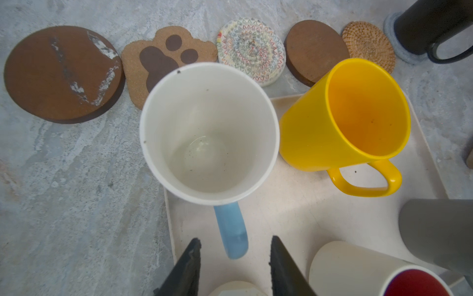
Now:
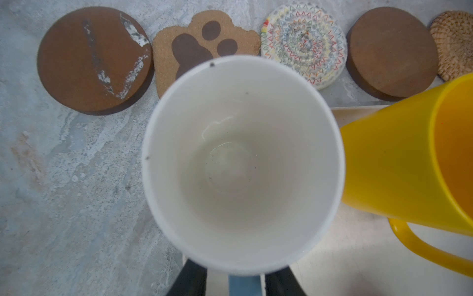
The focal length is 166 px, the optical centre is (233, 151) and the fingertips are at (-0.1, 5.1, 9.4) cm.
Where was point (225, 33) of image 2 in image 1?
[186, 44]
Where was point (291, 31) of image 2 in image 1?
[241, 40]
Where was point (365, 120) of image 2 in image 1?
[298, 102]
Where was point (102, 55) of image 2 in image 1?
[73, 68]
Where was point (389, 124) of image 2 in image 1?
[308, 98]
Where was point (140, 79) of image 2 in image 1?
[113, 87]
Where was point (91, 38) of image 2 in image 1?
[60, 54]
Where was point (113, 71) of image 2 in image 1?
[86, 82]
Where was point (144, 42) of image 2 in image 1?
[114, 54]
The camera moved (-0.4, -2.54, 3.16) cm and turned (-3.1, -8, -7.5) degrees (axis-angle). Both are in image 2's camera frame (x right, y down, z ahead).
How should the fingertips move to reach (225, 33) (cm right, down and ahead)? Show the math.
Match in image 1: (186, 44)
Lens distortion: small
Corrected for the turn = (186, 44) rotated by (3.1, 8, 7.5) degrees = (224, 30)
Parallax in y = 30 - 33 = -3 px, too small to triangulate
Depth by eye ~ 18.6 cm
Right of the camera ~ -0.8 cm
Down from the camera ~ -12.4 cm
Offset = (right, down, depth) - fingertips = (-0.8, -12.4, 18.6) - (-0.1, 5.1, 9.4) = (-0.7, -17.5, 9.2) cm
Between the fingers? no
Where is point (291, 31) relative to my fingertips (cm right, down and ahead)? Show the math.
Match in image 1: (241, 40)
Lens distortion: small, but non-square pixels can throw off triangulation
Depth by eye ~ 19.2 cm
Right of the camera ~ 6.8 cm
Down from the camera ~ -13.0 cm
Offset = (right, down, depth) - fingertips = (6.8, -13.0, 19.2) - (-0.1, 5.1, 9.4) = (6.9, -18.1, 9.8) cm
Between the fingers? no
